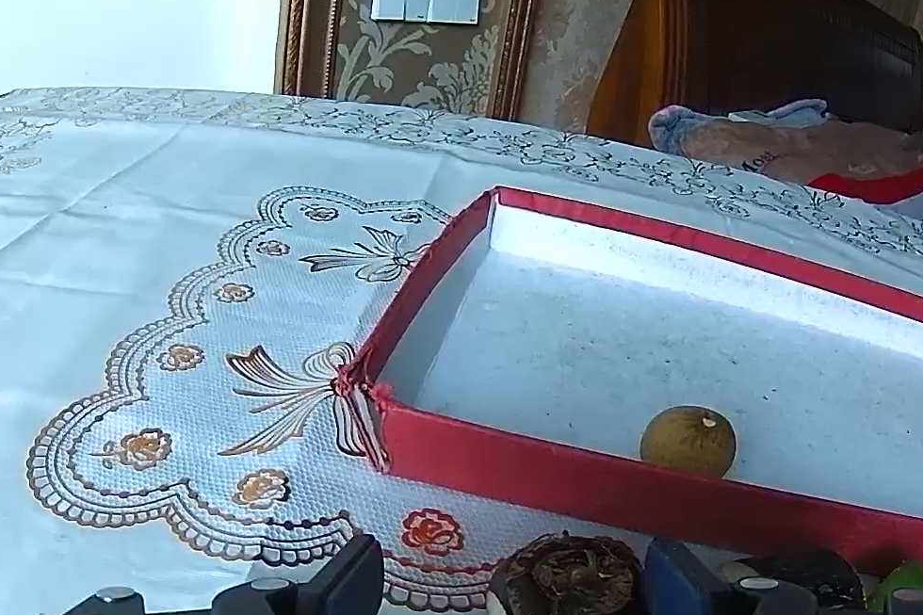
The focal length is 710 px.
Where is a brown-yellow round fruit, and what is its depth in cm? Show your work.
Location: (688, 439)
Edges: (645, 428), (736, 448)
Size in the image = sqrt((736 - 645)^2 + (448 - 428)^2) = 93 px
Actual size ≈ 3.1 cm
Distance = focal length * actual size / size in the image = 710 * 3.1 / 93 = 23.7 cm
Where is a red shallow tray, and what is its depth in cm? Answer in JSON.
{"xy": [614, 491], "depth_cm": 20.0}
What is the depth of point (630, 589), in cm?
16.8
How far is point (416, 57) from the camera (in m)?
0.912
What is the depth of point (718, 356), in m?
0.315
